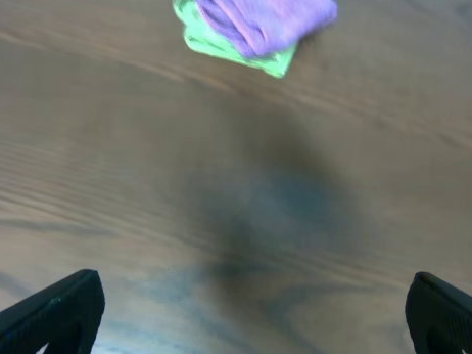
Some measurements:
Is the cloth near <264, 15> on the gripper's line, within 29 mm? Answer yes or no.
no
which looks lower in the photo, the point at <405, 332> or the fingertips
The point at <405, 332> is lower in the photo.
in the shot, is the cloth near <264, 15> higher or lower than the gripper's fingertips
In the shot, the cloth near <264, 15> appears higher than the gripper's fingertips.
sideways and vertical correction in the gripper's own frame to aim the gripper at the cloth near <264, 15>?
Move 13 mm to the right and 65 mm up.
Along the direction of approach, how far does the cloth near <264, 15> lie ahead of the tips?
Close to 319 mm.
